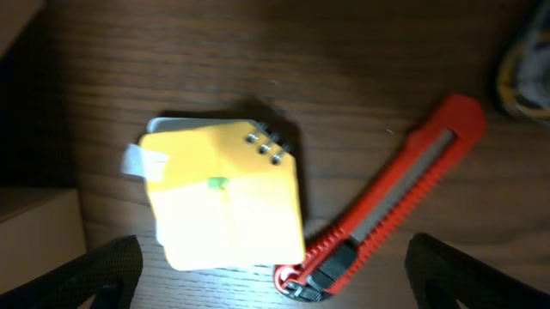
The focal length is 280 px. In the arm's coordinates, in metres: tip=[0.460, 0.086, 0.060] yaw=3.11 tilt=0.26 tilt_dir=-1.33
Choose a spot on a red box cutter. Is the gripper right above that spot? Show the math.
Red box cutter: at (312, 280)
Where the gripper would land: (279, 202)
Gap right in the picture ≈ 0.019 m
Gap up in the picture ≈ -0.049 m
Picture right, in the arm's axes = (cos(yaw), sin(yaw)) = (cos(3.11), sin(3.11)) = (-1.000, 0.032)
Picture up, in the arm's axes = (-sin(yaw), cos(yaw)) = (-0.032, -1.000)
Move = gap right · picture right + gap up · picture up = 0.019 · (-1.000, 0.032) + (-0.049) · (-0.032, -1.000) = (-0.017, 0.050) m
Target = tip + move = (0.460, 0.086) + (-0.017, 0.050) = (0.443, 0.136) m
Distance to move = √((-0.017)² + 0.050²) = 0.053 m
Lined up (within 0.02 m)? 0.053 ≥ 0.02, so no
